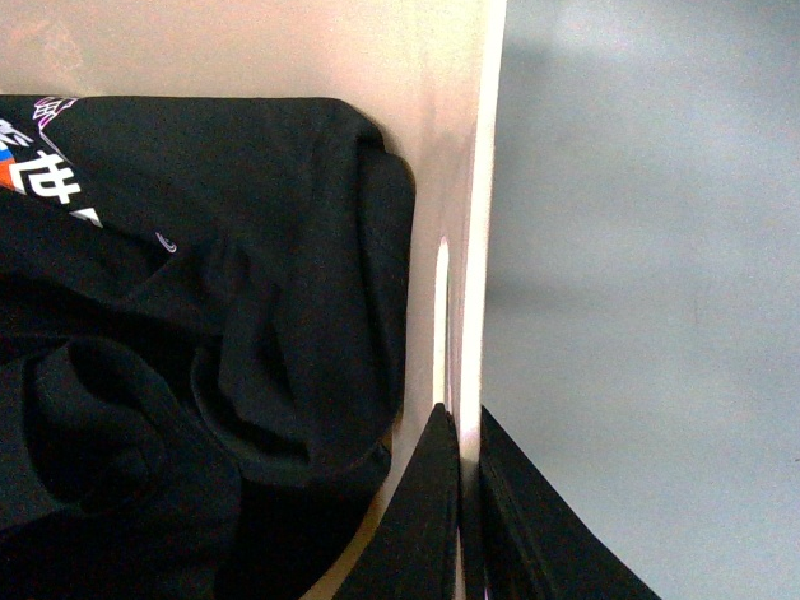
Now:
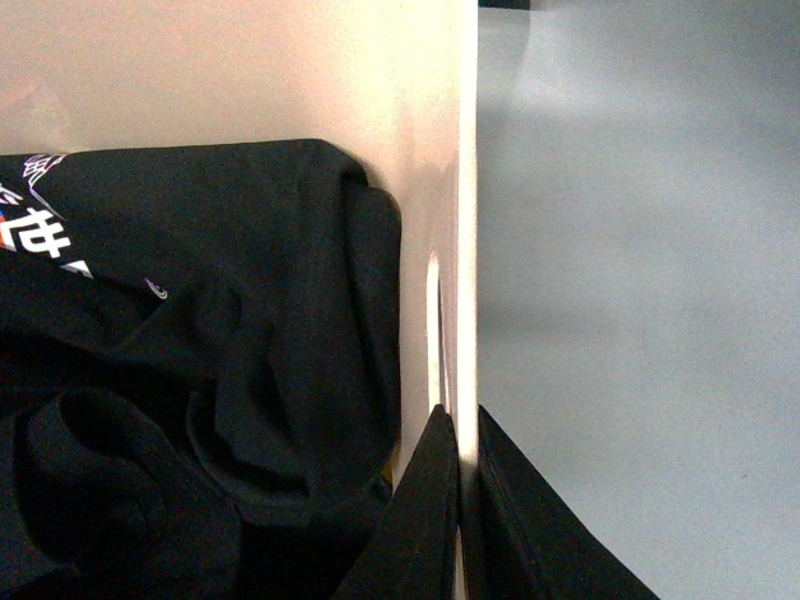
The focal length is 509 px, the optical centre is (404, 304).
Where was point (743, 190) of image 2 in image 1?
out of view
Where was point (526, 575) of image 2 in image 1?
on the gripper
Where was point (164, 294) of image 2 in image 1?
[173, 248]
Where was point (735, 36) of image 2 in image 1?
out of view
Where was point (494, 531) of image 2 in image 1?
on the gripper
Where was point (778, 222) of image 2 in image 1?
out of view
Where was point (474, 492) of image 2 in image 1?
on the gripper
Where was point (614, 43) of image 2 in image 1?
out of view
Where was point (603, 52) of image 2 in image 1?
out of view
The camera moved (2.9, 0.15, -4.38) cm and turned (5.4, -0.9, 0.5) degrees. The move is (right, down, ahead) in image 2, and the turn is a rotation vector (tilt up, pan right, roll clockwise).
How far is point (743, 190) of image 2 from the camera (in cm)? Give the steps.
Match in image 1: out of view, so can't triangulate
Depth: about 39.0 cm
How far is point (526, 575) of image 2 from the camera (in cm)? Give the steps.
Match in image 1: it moves with the camera, so can't triangulate
Depth: about 6.2 cm
